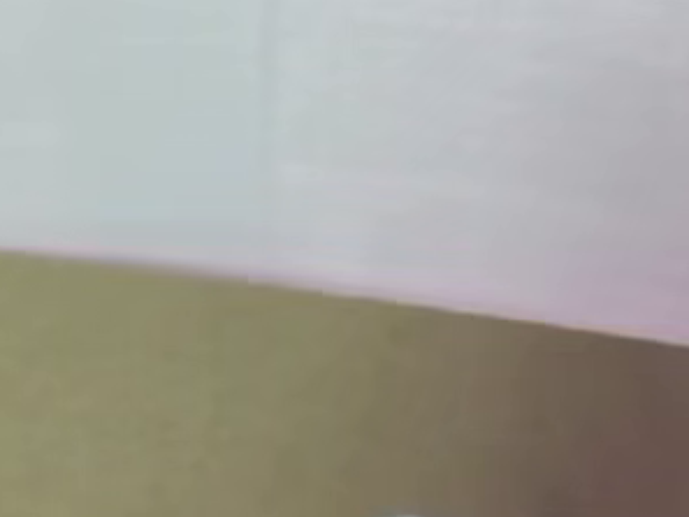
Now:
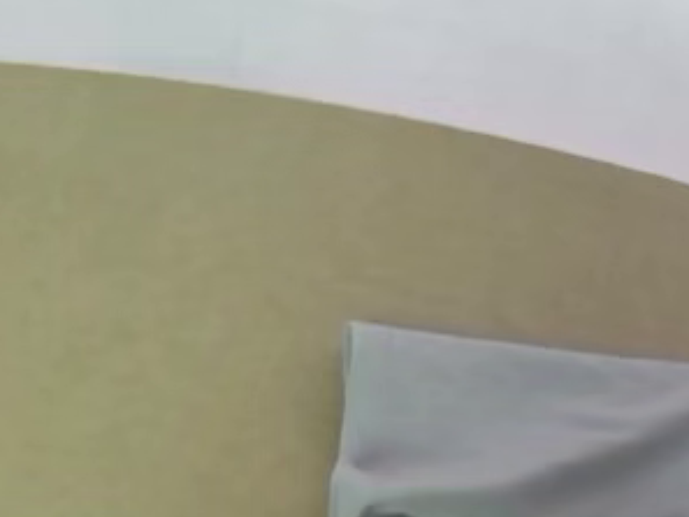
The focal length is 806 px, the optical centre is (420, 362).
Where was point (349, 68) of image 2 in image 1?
[448, 227]
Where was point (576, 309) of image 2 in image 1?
out of view
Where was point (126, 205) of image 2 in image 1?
out of view
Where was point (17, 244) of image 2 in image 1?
out of view
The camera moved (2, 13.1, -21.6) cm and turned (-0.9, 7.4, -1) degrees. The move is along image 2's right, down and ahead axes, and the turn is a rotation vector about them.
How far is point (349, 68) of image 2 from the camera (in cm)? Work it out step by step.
In image 1: (448, 227)
Lens distortion: too large to triangulate
Depth ≈ 45.6 cm
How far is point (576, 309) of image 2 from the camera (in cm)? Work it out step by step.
In image 1: out of view, so can't triangulate
Depth ≈ 41.1 cm
